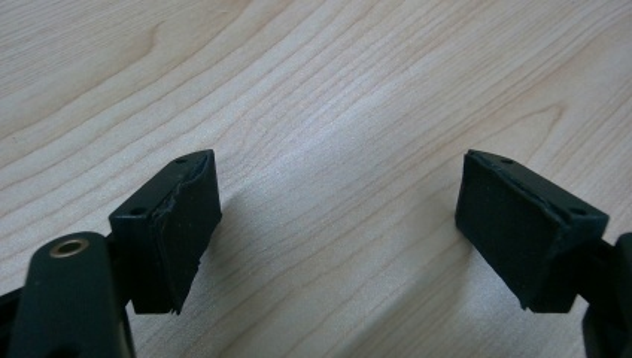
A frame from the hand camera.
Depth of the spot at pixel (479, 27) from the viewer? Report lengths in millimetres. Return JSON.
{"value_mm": 139}
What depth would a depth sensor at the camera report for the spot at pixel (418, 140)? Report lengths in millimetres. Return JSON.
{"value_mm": 115}
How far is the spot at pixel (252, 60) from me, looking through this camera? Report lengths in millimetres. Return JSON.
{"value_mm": 131}
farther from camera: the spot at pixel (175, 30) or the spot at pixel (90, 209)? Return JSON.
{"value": "spot at pixel (175, 30)"}
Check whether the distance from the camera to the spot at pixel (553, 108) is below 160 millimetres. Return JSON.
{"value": true}
